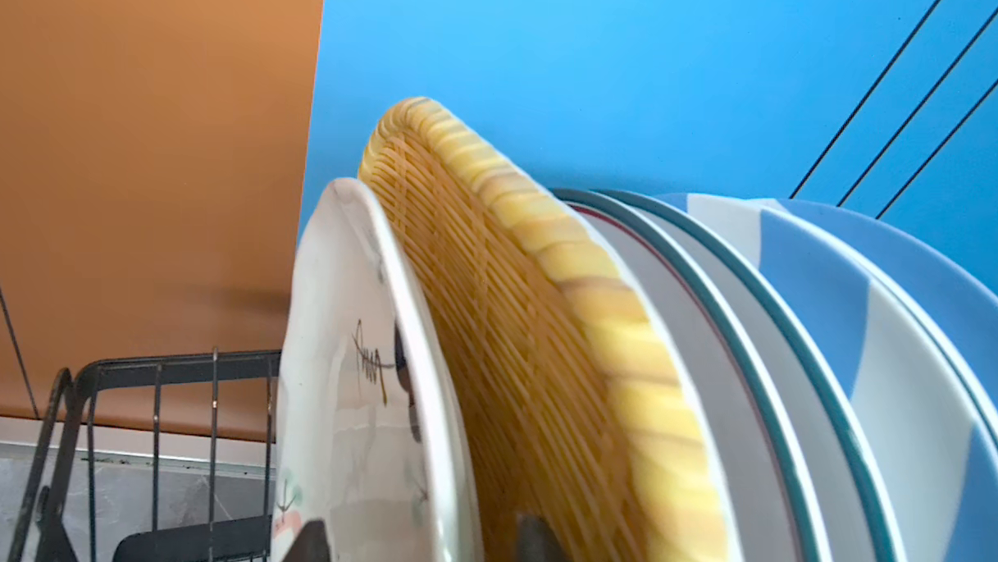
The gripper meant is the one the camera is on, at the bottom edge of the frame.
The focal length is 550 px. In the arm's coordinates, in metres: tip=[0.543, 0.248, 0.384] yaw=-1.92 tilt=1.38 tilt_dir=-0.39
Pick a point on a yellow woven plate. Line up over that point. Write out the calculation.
Yellow woven plate: at (582, 424)
Spot straight below the gripper: (418, 545)
Gap right in the image: about 0.019 m
Gap up in the image: about 0.005 m
Image right, in the arm's axes = (cos(yaw), sin(yaw)) = (cos(-1.92), sin(-1.92)) = (-0.342, -0.940)
Image up, in the arm's axes = (-sin(yaw), cos(yaw)) = (0.940, -0.342)
Move = gap right * image right + gap up * image up = 0.019 * (-0.342, -0.940) + 0.005 * (0.940, -0.342) = (-0.002, -0.020) m
Target = tip + move = (0.543, 0.248) + (-0.002, -0.020) = (0.541, 0.228) m
Distance to move = sqrt((-0.002)^2 + (-0.020)^2) = 0.02010 m
Already lined up (within 0.02 m)? 0.02010 >= 0.02, so no
